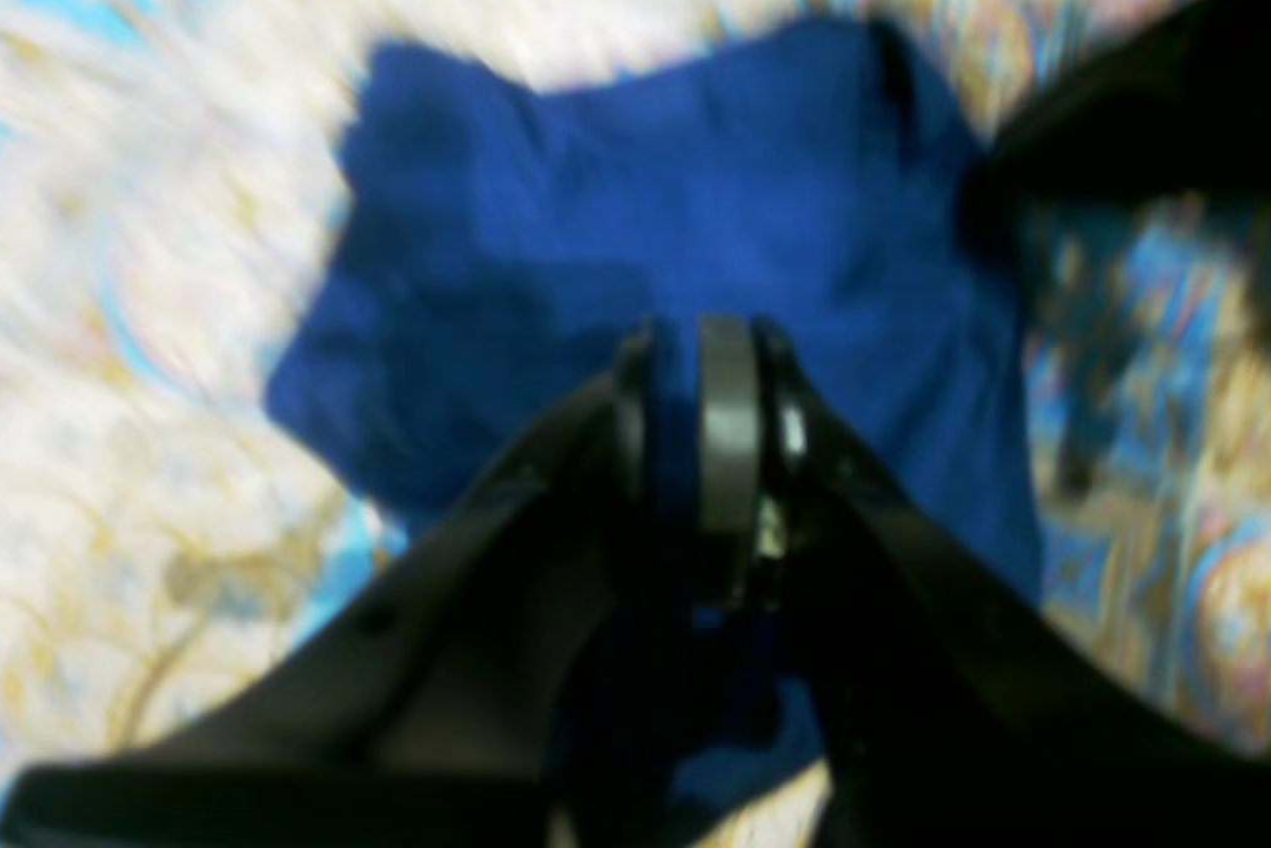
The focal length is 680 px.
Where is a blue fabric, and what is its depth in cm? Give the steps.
Location: (727, 186)
Edges: (343, 236), (1023, 321)
Size in the image = sqrt((1023 - 343)^2 + (321 - 236)^2) = 685 px
Physical size ≈ 22.3 cm
Distance from the camera = focal length * physical size / size in the image = 680 * 22.3 / 685 = 22.1 cm
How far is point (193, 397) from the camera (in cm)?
18.1
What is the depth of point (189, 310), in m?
0.18
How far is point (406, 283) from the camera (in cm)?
19.8
